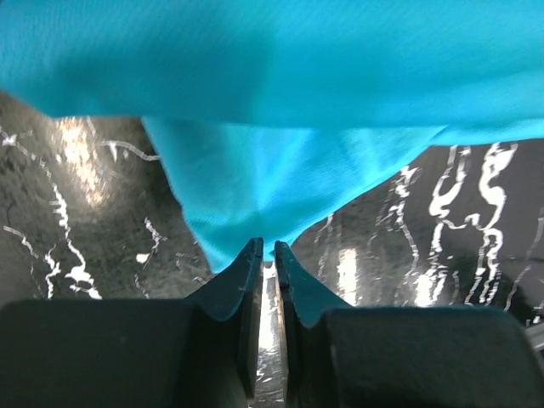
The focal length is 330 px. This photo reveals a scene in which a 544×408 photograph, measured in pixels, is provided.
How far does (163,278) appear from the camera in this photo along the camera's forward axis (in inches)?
7.10

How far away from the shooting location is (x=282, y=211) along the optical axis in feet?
0.556

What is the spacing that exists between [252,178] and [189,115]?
0.165 feet

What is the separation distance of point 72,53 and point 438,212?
0.714 ft

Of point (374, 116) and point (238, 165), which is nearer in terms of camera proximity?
point (374, 116)

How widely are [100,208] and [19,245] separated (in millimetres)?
40

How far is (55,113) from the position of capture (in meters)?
0.105

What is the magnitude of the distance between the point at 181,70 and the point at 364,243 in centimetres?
15.7

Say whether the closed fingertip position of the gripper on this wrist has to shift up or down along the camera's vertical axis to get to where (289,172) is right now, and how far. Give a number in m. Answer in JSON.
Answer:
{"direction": "up", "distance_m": 0.036}

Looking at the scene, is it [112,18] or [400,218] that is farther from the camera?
[400,218]

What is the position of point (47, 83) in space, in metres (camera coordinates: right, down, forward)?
(-0.066, -0.036, 0.096)

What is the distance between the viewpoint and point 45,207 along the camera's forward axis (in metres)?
0.146

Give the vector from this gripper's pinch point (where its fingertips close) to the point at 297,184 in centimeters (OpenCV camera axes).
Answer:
(1.4, -3.1, 1.7)

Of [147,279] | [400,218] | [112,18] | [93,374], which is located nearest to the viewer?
[93,374]

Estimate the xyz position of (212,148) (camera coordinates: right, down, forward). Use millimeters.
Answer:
(-26, -25, 142)

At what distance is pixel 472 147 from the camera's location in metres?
0.206

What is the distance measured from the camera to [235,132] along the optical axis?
5.52 inches

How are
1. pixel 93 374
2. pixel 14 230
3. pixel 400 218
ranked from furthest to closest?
1. pixel 400 218
2. pixel 14 230
3. pixel 93 374

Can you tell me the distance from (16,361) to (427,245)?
0.243 metres

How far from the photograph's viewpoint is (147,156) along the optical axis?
150 mm

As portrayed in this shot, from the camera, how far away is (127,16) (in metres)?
0.087

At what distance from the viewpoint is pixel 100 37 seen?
89 millimetres

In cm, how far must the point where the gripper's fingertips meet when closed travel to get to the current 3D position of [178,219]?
5.2

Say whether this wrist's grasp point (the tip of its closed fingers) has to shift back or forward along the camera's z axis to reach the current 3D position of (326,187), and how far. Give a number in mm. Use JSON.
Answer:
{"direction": "forward", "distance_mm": 20}

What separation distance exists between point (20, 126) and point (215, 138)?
76 millimetres

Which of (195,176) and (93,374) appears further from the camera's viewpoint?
(195,176)

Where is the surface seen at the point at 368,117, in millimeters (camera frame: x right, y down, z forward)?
(34, -32, 118)
